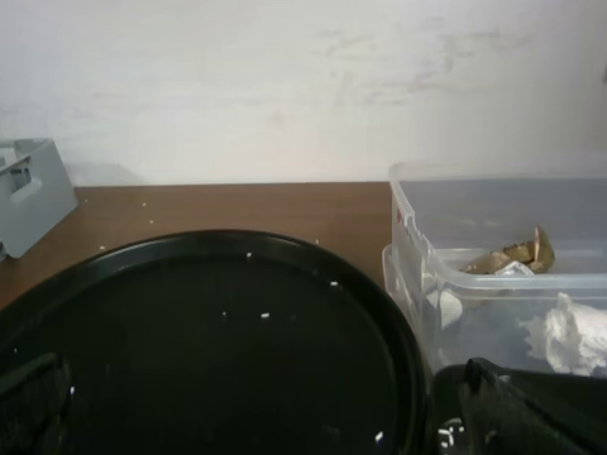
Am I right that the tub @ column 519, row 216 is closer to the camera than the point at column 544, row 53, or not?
yes
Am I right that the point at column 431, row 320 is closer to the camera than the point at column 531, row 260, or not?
yes
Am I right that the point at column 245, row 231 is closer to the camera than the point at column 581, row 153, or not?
yes
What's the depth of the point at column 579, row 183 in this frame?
16.2 inches
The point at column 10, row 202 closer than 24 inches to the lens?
yes
